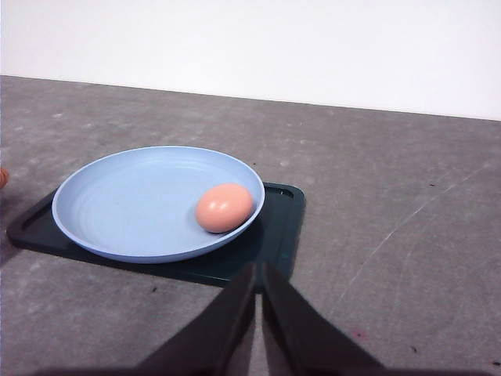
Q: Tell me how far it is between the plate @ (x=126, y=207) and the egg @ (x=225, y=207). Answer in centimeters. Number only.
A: 12
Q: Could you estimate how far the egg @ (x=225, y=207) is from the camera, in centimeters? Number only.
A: 32
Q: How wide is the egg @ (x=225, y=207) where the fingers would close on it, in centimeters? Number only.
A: 5
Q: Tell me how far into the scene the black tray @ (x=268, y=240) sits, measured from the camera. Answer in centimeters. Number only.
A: 33
